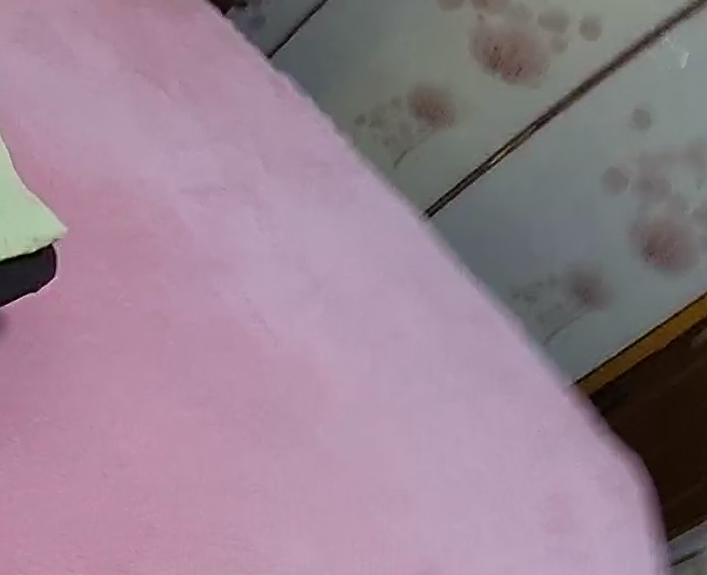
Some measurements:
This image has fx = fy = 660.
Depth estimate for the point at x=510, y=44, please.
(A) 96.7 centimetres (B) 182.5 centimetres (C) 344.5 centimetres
(B)
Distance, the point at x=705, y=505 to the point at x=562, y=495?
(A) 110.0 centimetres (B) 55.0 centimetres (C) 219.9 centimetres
(C)
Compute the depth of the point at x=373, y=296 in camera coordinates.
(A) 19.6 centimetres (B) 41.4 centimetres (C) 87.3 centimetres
(C)
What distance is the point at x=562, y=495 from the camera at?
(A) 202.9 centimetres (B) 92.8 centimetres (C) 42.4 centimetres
(B)
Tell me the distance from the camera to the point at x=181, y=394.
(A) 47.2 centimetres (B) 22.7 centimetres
(A)
